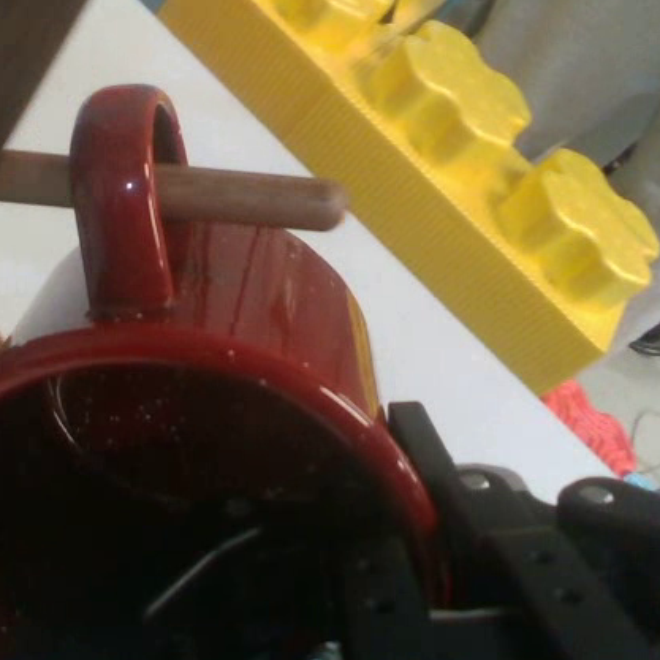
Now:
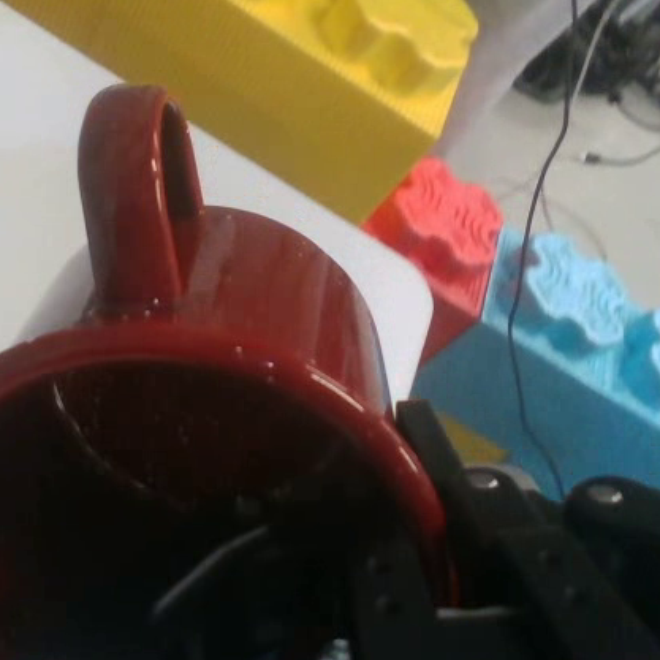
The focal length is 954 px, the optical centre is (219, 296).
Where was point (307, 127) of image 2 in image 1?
[461, 309]
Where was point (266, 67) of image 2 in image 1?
[433, 237]
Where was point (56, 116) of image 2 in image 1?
hidden
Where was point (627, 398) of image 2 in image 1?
out of view
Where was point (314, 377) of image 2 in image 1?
moved
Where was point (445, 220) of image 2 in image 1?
hidden
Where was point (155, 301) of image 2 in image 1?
moved
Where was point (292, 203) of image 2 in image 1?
[499, 375]
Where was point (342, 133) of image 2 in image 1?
[498, 324]
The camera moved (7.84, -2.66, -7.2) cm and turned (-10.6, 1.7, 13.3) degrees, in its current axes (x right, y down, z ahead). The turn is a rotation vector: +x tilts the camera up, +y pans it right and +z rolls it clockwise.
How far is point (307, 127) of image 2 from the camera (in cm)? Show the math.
In image 1: (461, 309)
Lens distortion: small
Without the rotation = (461, 309) rotated by (10.6, -1.7, -13.3) degrees = (412, 79)
Parallax in x = 412 − 307 = 105 px
Pixels from centre = 412 − 219 = 193 px
Depth = (focal length × move right − pixels from centre × move ahead) / parallax = (954 × 7.84 − 193 × (-7.2)) / 105 = (7479.36 − (-1389.6)) / 105 = 8868.96 / 105 = 84.5 cm
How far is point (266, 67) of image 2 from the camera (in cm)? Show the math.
In image 1: (433, 237)
Lens distortion: small
Without the rotation = (433, 237) rotated by (10.6, -1.7, -13.3) degrees = (370, 12)
Parallax in x = 370 − 266 = 104 px
Pixels from centre = 370 − 219 = 151 px
Depth = (focal length × move right − pixels from centre × move ahead) / parallax = (954 × 7.84 − 151 × (-7.2)) / 104 = (7479.36 − (-1087.2)) / 104 = 8566.56 / 104 = 82.4 cm
